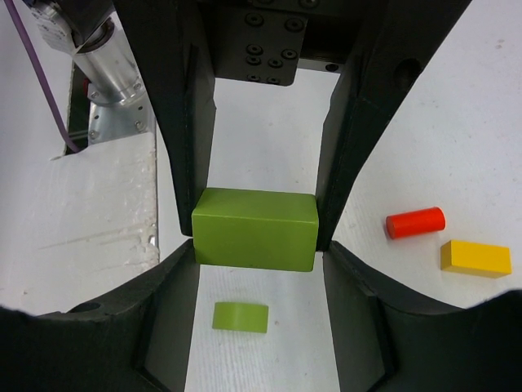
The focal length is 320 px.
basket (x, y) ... Not in view
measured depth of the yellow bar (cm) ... 29
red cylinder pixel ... (x=415, y=222)
